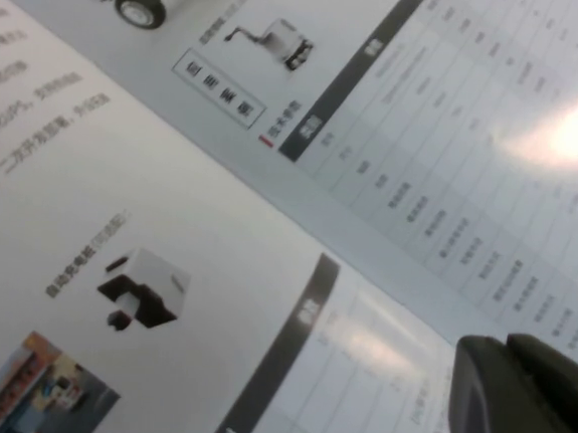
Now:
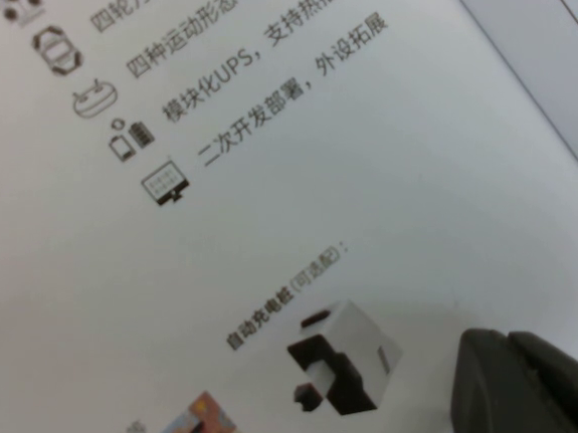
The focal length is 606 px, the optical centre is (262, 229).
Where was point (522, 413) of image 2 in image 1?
on the gripper
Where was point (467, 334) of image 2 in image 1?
on the gripper
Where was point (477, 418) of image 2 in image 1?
on the gripper
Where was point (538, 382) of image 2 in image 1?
on the gripper
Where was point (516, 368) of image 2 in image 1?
on the gripper
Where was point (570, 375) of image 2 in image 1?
on the gripper
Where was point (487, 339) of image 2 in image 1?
on the gripper
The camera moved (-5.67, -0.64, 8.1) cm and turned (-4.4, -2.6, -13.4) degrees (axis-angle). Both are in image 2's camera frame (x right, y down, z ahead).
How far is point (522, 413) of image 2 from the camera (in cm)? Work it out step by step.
Match in image 1: it moves with the camera, so can't triangulate
Estimated depth ≈ 8.2 cm
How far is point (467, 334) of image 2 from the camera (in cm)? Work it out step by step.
Match in image 1: it moves with the camera, so can't triangulate
Estimated depth ≈ 11.3 cm
